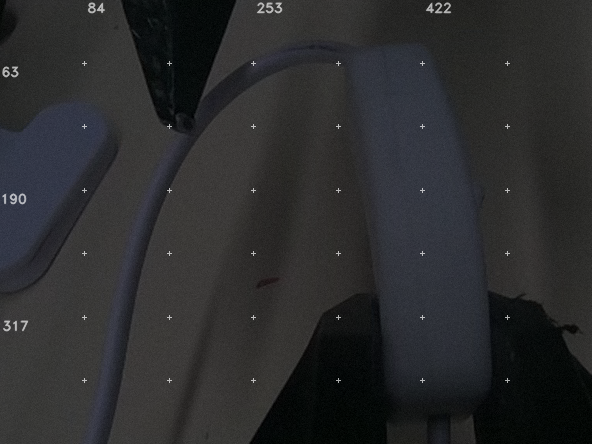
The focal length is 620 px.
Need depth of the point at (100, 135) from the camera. About 22.5 centimetres.
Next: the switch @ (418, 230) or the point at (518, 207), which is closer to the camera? The switch @ (418, 230).
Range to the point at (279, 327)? About 17.2 centimetres.
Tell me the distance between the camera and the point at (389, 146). About 8.2 centimetres.
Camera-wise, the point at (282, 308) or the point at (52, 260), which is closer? The point at (282, 308).
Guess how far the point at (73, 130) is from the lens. About 22.5 centimetres.
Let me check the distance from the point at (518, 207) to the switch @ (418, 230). About 11.1 centimetres.
